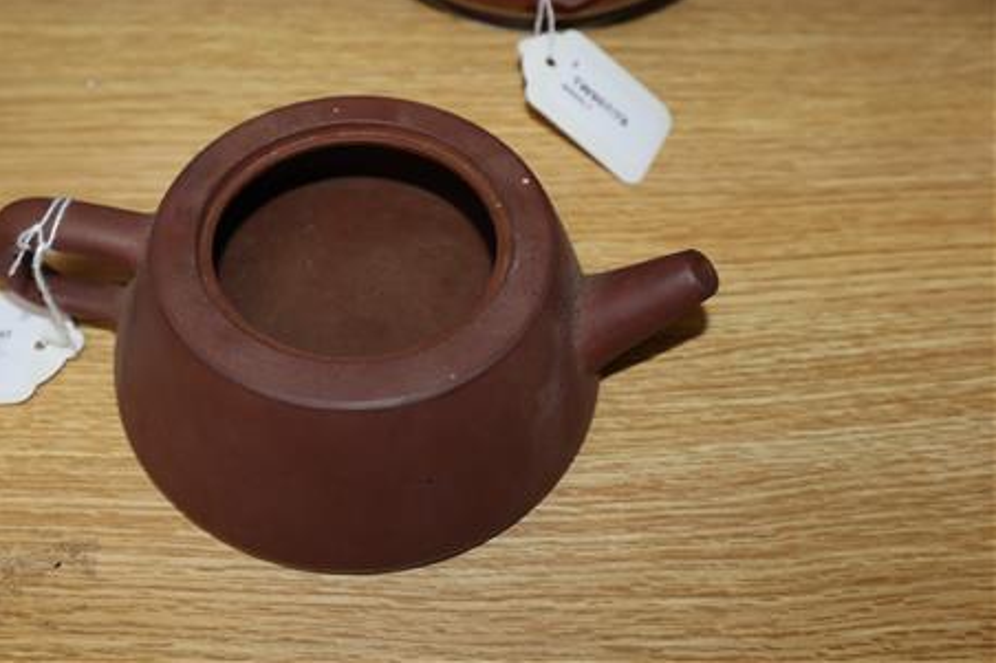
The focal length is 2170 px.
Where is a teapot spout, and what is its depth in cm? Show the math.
Pixel: (640, 302)
Edges: (580, 338), (708, 263)
Apparent size = sqrt((708 - 580)**2 + (338 - 263)**2) = 148 px
Real size ~ 3.3 cm
Distance = focal length * real size / apparent size = 2170 * 3.3 / 148 = 48.4 cm
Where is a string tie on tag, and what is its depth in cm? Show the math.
Pixel: (38, 250)
Edges: (49, 203), (65, 344)
Apparent size = sqrt((65 - 49)**2 + (344 - 203)**2) = 142 px
Real size ~ 3.2 cm
Distance = focal length * real size / apparent size = 2170 * 3.2 / 142 = 48.9 cm
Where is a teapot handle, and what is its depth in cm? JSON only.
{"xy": [73, 241], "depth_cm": 49.4}
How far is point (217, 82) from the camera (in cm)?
59.4
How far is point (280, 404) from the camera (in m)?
0.45
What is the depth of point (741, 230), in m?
0.56
